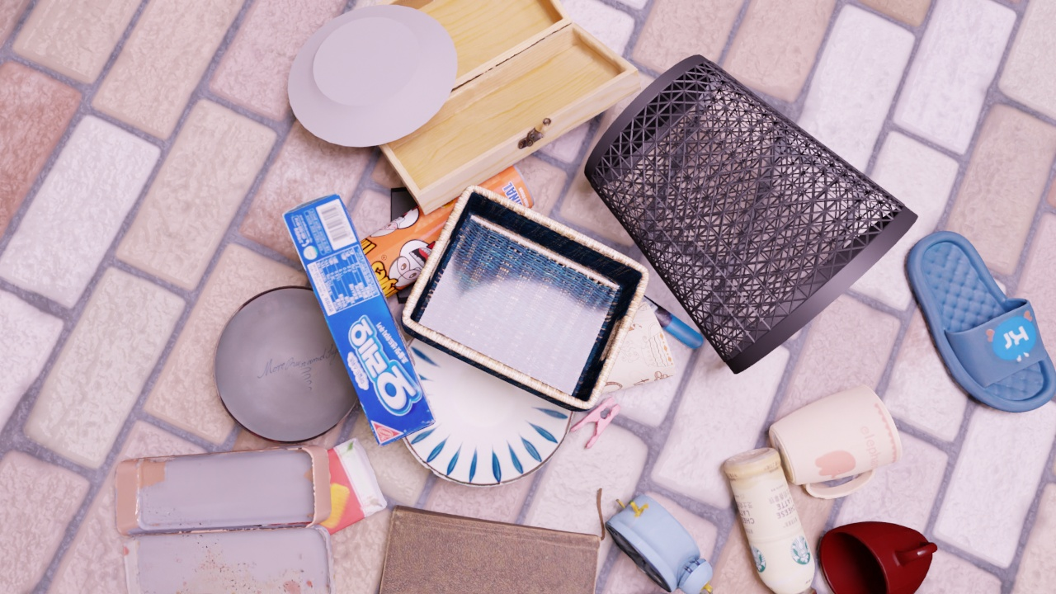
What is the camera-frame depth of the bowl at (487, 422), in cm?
75.3
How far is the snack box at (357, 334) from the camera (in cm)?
68.8
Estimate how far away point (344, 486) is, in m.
0.728
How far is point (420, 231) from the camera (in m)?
0.731
